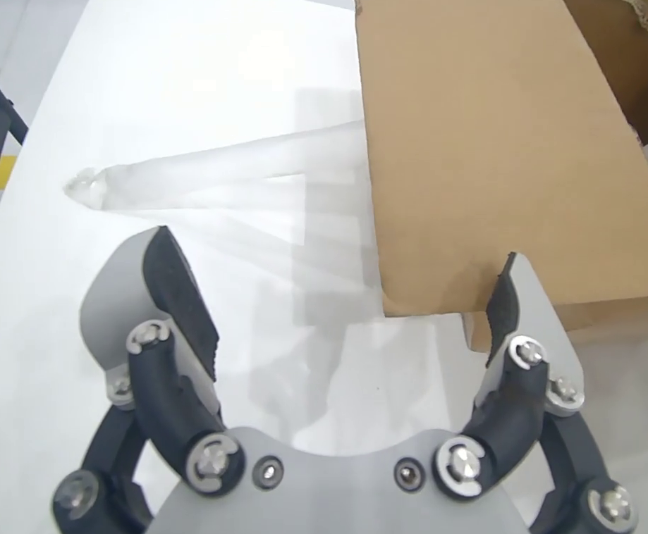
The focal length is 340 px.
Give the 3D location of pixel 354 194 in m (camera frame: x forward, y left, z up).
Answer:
(0.282, -0.026, 0.062)

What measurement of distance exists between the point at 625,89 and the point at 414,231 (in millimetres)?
330

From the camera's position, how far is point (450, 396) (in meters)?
0.240

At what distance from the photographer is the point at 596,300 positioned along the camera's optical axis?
117 mm

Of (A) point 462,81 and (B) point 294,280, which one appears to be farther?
(B) point 294,280

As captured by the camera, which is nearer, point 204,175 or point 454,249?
point 454,249

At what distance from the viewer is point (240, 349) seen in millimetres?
223

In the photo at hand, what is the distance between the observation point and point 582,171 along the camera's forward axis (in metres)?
0.132

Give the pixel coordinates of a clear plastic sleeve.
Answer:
[216,168]

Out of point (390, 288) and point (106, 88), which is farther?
point (106, 88)

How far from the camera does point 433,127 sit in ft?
0.497

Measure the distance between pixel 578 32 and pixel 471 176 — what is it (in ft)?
0.347

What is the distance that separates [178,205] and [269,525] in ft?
0.758

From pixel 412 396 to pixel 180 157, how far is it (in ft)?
0.815

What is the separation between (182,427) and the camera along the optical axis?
7.3 cm

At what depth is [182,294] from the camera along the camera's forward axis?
4.07 inches

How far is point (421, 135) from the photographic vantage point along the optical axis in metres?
0.152

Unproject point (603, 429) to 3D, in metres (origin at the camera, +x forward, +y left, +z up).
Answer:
(0.252, -0.217, -0.128)
